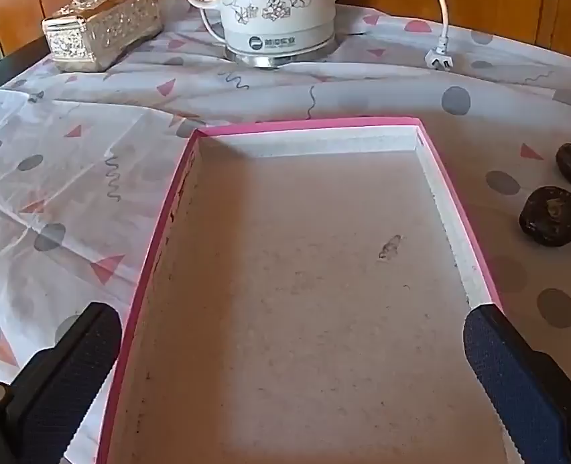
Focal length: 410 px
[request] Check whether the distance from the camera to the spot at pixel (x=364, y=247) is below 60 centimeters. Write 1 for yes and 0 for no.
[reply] 1
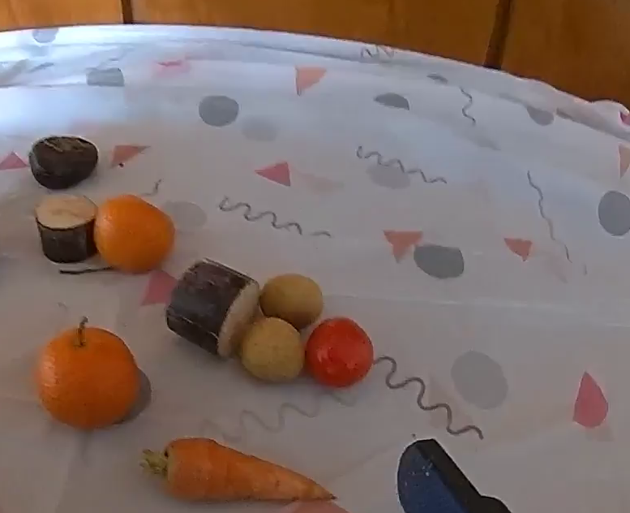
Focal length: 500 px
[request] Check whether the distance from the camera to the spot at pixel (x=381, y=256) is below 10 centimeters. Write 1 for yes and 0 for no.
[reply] 0
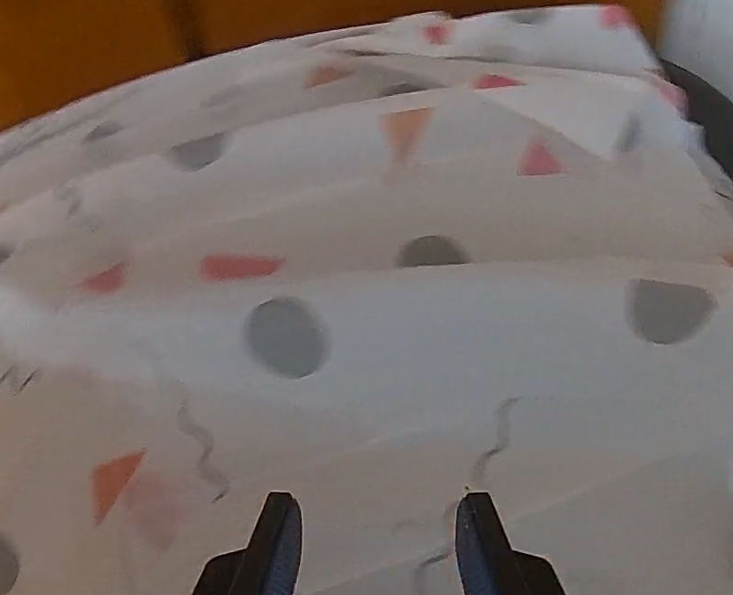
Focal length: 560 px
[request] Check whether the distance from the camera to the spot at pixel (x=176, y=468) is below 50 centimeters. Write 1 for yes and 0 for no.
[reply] 1
